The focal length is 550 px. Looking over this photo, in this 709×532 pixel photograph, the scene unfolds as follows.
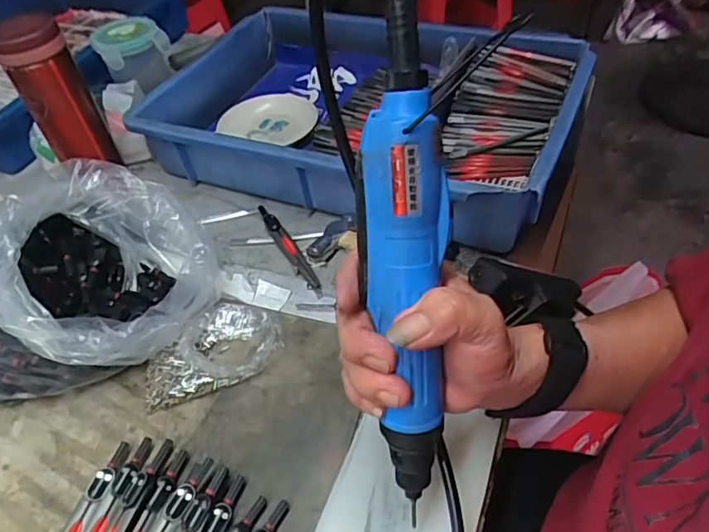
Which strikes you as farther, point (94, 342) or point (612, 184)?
point (612, 184)

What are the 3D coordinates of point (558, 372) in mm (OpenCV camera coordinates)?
(114, 60, 306)

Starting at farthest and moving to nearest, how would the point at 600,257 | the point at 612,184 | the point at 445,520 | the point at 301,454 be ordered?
the point at 612,184
the point at 600,257
the point at 301,454
the point at 445,520

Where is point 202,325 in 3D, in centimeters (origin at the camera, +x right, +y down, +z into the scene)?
(-12.7, 4.9, 45.1)

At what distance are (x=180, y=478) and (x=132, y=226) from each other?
0.819ft

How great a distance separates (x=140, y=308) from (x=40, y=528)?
0.581 feet

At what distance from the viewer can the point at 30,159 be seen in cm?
64.8

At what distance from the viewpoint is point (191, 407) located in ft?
1.377

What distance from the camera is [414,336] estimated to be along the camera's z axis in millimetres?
243

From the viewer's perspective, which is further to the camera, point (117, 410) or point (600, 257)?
point (600, 257)

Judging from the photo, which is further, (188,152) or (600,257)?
(600,257)

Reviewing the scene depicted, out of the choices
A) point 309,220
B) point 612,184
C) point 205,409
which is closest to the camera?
point 205,409

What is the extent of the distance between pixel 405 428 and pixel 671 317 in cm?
19.1

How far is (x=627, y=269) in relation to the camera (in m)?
0.990

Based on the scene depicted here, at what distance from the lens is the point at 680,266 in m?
0.344

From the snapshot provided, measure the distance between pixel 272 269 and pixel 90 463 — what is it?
0.725 ft

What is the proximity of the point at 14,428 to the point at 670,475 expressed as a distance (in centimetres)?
44.9

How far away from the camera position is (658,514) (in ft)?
0.841

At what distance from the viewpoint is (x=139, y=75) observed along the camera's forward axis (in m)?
0.716

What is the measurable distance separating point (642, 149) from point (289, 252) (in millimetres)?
1457

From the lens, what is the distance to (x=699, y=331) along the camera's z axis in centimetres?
29.0

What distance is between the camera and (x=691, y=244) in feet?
4.374

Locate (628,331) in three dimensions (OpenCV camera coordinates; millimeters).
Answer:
(167, 40, 335)
